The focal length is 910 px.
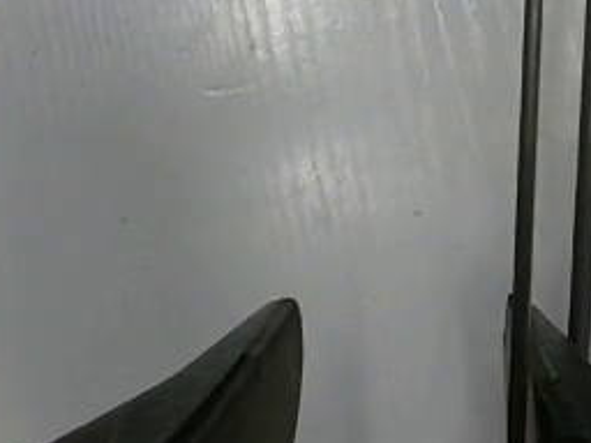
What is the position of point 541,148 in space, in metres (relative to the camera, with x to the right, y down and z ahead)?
(0.058, -0.017, 0.207)

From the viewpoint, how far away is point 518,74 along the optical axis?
0.208m

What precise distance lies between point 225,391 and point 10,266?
16.0 centimetres

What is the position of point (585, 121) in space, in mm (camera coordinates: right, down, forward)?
(67, -23, 204)

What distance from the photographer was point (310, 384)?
22.7 centimetres

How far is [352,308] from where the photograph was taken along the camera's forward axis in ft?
0.732

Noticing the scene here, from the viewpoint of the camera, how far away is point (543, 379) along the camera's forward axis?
103 mm

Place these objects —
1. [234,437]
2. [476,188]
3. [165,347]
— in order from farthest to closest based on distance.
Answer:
1. [165,347]
2. [476,188]
3. [234,437]

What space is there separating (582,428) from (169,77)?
16.7 centimetres

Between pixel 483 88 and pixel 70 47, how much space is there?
0.348 feet

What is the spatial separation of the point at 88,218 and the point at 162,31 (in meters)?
0.051

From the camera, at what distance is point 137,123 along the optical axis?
0.236 metres

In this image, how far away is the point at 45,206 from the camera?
0.246 meters

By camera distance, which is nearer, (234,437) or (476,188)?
(234,437)

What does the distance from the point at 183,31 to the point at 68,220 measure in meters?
0.057

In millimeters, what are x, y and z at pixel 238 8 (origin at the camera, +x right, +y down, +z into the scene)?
(-13, -53, 227)

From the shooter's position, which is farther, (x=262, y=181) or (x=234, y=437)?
(x=262, y=181)

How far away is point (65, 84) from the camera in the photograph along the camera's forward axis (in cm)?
24.1

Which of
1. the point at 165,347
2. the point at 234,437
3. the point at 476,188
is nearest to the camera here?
the point at 234,437

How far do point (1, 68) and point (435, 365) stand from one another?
13.5 cm

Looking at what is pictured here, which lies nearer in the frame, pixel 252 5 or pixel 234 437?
pixel 234 437

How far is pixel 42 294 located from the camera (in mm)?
247

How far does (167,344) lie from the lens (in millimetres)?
238
